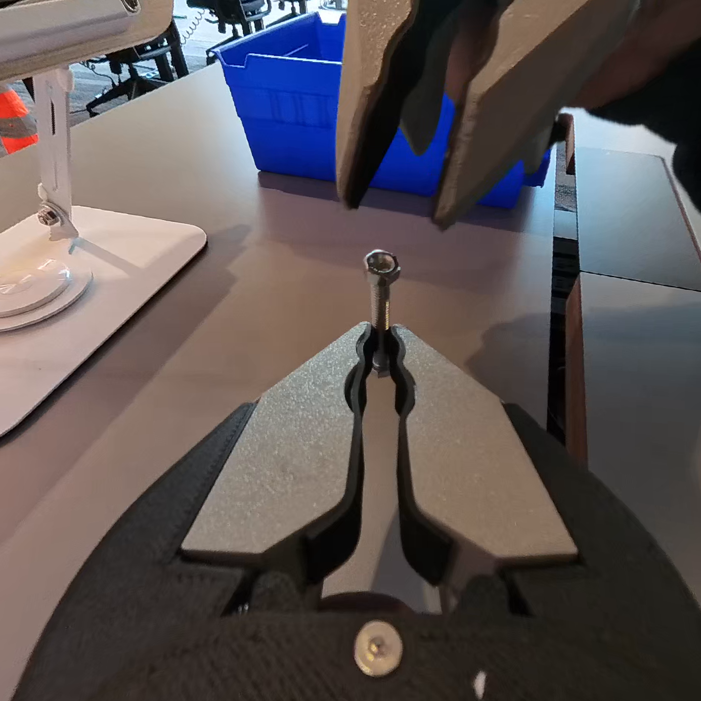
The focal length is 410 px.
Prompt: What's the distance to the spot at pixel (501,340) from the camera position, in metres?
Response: It's roughly 0.255 metres from the lens.

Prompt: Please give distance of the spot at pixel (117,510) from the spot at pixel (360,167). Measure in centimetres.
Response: 18.5 centimetres or so.

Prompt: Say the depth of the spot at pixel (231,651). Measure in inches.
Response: Roughly 1.9 inches.

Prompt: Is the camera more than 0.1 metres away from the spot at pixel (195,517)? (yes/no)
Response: No.

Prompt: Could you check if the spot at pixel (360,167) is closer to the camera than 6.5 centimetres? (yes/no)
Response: No.

